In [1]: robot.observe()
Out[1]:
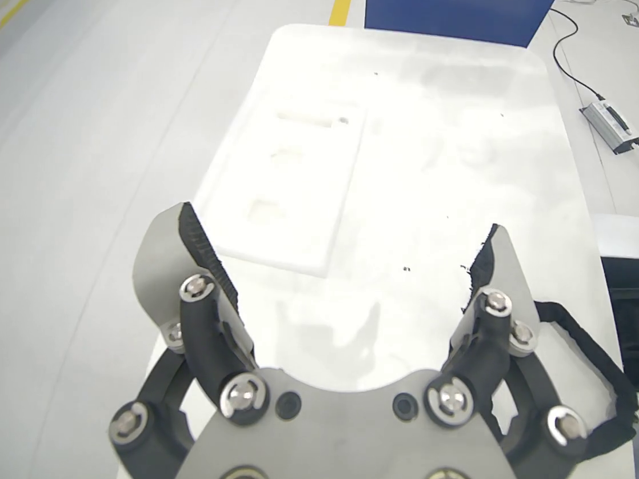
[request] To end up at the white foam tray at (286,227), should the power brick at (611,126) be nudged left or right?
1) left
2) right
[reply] 1
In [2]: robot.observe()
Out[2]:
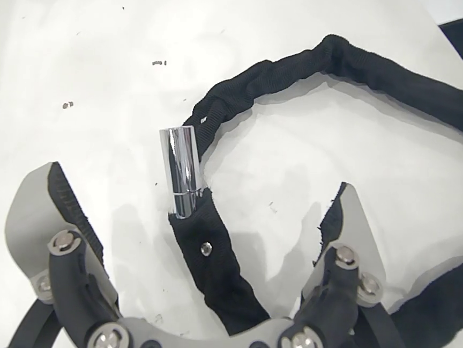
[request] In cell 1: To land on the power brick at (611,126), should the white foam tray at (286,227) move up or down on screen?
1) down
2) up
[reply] 2
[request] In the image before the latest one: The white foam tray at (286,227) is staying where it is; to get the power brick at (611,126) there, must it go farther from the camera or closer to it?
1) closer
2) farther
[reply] 1
